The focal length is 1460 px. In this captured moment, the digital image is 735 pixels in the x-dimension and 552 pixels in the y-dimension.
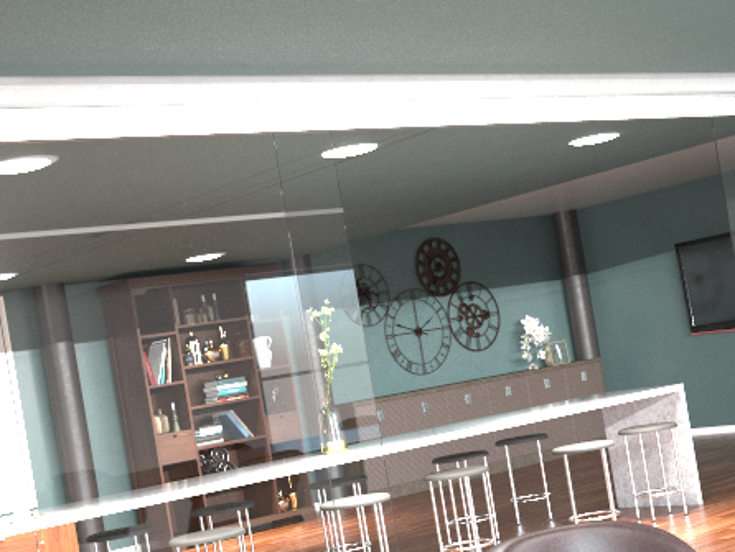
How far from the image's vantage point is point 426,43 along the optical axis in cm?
451

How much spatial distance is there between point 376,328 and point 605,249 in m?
2.58

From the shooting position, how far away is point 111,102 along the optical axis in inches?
168

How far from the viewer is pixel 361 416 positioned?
477cm

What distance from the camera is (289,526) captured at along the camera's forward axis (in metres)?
4.51

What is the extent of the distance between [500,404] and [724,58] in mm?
7211

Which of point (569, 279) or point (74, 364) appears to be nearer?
point (74, 364)

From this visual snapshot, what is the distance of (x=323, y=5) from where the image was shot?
384 cm

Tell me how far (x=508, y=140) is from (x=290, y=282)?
2.57 meters

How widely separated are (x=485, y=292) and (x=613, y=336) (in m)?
1.37

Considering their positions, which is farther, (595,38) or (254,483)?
(595,38)

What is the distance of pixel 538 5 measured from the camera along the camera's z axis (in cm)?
426

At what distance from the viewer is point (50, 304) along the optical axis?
13.5 feet

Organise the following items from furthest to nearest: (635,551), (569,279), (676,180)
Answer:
1. (569,279)
2. (676,180)
3. (635,551)

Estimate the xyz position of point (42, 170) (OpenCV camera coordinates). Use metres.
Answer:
(-0.93, -0.30, 4.17)

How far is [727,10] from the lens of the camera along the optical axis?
15.7 ft

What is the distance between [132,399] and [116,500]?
297 mm

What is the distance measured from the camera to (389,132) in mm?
6112

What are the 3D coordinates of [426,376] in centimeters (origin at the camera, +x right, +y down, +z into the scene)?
(51, 88, 1269)

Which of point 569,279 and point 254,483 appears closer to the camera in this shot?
point 254,483

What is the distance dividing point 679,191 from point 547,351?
1862mm

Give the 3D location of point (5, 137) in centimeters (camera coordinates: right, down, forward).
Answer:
(-101, -39, 409)

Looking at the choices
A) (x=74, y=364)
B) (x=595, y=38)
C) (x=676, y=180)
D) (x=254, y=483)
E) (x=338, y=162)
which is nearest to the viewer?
(x=74, y=364)
